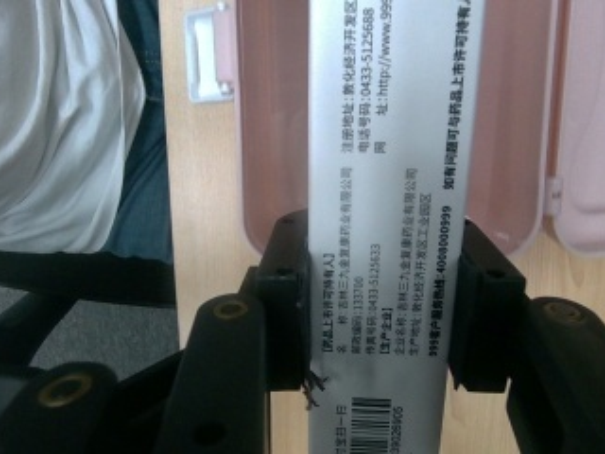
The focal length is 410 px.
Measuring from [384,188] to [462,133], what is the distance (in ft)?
0.057

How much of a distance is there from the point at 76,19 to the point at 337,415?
0.339 meters

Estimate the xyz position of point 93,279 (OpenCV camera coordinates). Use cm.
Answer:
(-24.7, 6.2, 50.5)

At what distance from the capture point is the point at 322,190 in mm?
79

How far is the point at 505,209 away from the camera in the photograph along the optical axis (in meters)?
0.240

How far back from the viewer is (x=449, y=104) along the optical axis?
73 millimetres

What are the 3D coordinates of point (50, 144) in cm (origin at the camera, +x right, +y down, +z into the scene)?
(-19.6, -6.4, 33.3)

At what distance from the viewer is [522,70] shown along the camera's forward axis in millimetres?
219

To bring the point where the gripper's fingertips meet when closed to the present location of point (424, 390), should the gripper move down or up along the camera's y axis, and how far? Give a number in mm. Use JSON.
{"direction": "down", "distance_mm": 29}

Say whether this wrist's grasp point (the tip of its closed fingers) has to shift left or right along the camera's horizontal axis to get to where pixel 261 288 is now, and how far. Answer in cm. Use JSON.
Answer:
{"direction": "left", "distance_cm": 2.4}

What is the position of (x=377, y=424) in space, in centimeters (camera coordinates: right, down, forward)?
(1.7, 4.4, 9.0)

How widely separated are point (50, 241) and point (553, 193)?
1.373 feet

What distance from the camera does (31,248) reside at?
41.5 cm

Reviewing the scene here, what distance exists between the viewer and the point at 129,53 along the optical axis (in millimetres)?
332

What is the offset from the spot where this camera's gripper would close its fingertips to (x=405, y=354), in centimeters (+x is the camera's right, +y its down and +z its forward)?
(0.5, 2.0, -2.6)

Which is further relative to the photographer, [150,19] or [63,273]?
[63,273]

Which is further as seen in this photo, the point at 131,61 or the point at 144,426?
the point at 131,61

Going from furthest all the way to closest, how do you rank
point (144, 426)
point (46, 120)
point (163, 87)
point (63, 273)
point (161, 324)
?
1. point (161, 324)
2. point (63, 273)
3. point (163, 87)
4. point (46, 120)
5. point (144, 426)

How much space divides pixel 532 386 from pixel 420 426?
1.26 inches

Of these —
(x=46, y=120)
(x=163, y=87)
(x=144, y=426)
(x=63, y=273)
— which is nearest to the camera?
(x=144, y=426)

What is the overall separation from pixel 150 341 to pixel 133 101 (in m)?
0.799

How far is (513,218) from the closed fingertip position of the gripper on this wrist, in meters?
0.159

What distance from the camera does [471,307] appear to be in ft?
0.246

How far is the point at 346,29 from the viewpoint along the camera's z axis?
0.071 meters

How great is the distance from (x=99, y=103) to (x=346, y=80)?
0.305 metres

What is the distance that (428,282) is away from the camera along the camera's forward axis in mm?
81
